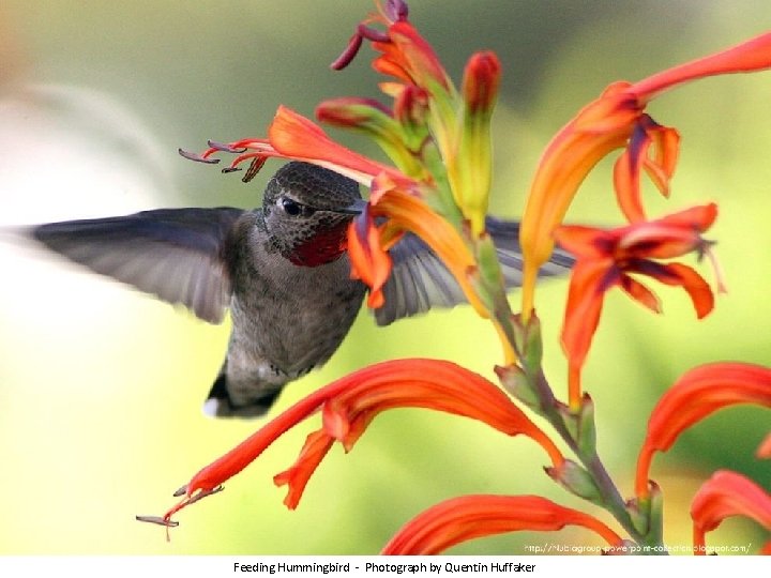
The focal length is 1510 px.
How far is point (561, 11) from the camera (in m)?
0.384
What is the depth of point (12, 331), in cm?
37.6
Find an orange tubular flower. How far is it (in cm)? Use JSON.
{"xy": [361, 410], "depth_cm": 26.1}
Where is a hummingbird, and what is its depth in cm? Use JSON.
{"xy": [271, 273], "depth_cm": 32.9}
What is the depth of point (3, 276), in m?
0.369
